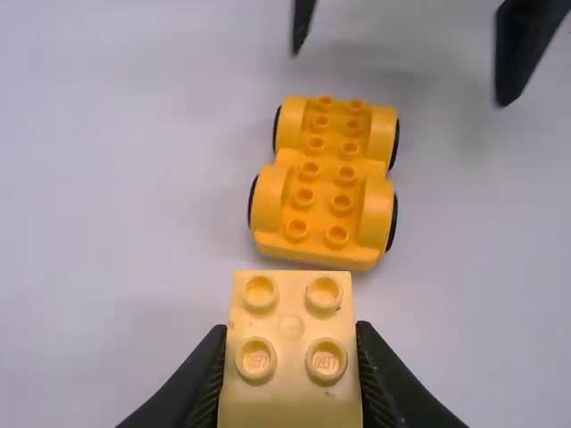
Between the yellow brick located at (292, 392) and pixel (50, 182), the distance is 176 millimetres.
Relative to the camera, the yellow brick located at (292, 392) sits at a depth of 79 millimetres.
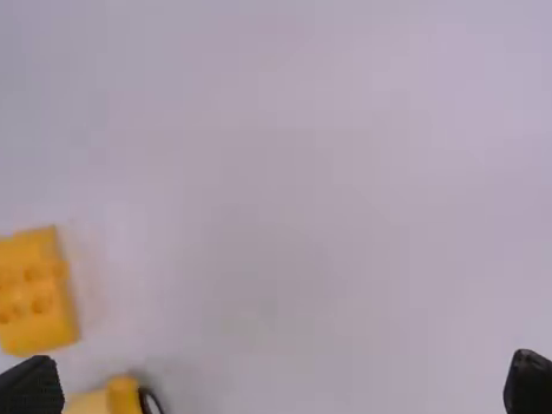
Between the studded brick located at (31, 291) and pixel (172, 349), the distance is 75 millimetres.
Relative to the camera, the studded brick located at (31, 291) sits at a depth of 219 millimetres.
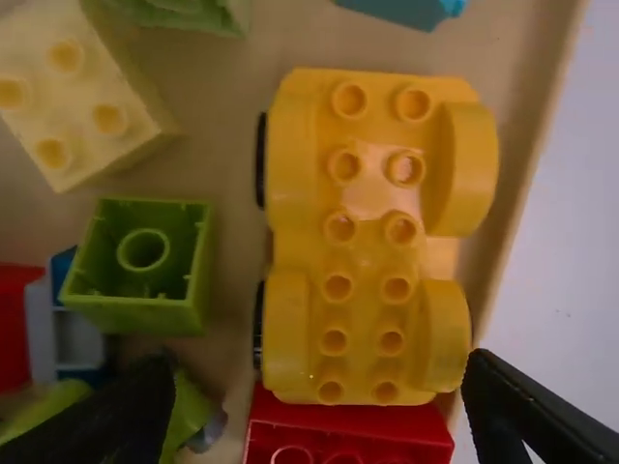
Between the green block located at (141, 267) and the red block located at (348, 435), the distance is 79 millimetres.
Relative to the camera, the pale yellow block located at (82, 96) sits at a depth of 92 millimetres.
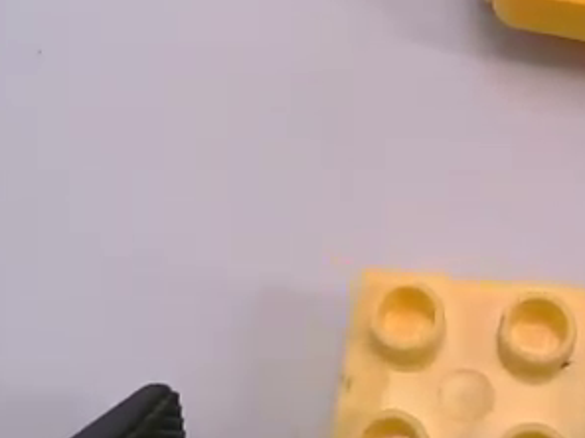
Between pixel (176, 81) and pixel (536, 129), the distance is 69 millimetres.
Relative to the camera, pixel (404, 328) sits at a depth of 101 millimetres.
